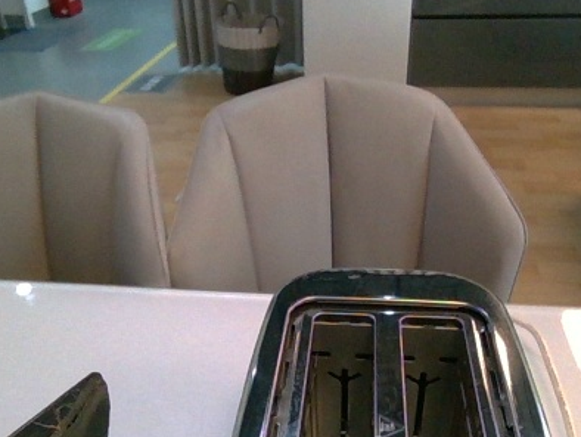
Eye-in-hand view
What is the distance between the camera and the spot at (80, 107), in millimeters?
about 854 millimeters

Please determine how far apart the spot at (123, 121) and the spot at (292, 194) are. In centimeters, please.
about 25.6 centimeters

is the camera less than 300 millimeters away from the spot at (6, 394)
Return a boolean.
false

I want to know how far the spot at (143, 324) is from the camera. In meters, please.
about 0.681 meters

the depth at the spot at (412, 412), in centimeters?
about 39.4 centimeters

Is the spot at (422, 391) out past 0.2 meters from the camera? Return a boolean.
true

